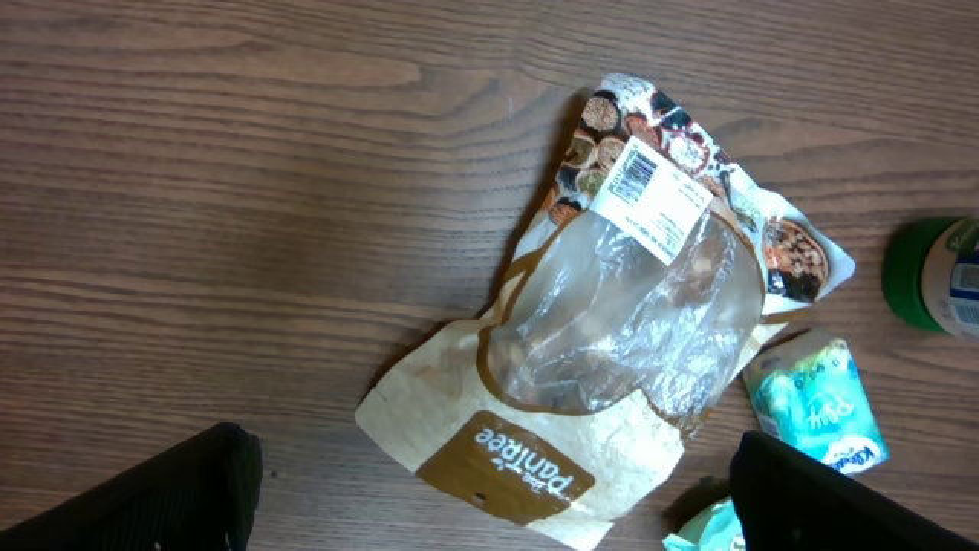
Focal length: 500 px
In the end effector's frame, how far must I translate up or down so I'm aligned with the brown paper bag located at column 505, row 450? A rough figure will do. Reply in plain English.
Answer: The TCP, moving up or down in the gripper's own frame to center on the brown paper bag located at column 505, row 450, needs to go 4 in down.
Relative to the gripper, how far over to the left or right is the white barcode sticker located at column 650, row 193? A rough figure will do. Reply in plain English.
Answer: Lining my fingers up with the white barcode sticker located at column 650, row 193 takes a sideways move of 3 in right.
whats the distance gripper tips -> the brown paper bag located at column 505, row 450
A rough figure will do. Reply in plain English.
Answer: Distance from the fingertips to the brown paper bag located at column 505, row 450: 6 in.
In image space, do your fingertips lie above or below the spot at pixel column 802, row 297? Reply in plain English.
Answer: The fingertips appear below the spot at pixel column 802, row 297 in the camera image.
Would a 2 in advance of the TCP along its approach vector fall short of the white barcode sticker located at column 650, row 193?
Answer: yes
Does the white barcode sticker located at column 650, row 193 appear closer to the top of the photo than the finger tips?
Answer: Yes.
